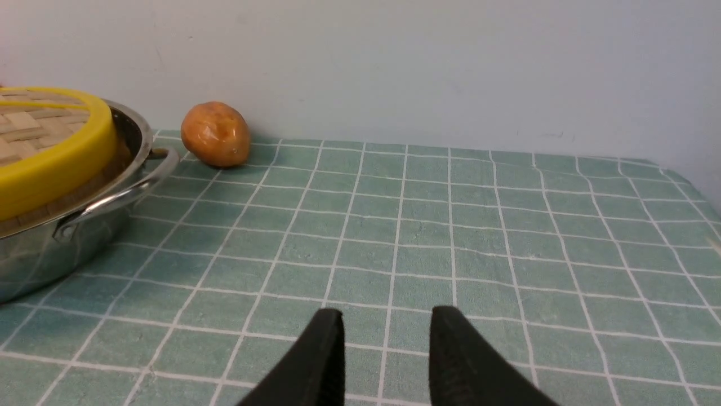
Question: Which one is less deep in the scene, pixel [78, 235] or pixel [129, 70]? Answer in a sentence.
Answer: The nearer one is pixel [78, 235].

Question: Is pixel [409, 107] nearer to the camera than pixel [437, 210], or the other way round? Answer in a sentence.
Answer: Pretty sure it's pixel [437, 210].

Question: From where this photo was taken, how far away is pixel [382, 362]? Tell me briefly.
Answer: 31.8 cm from the camera.

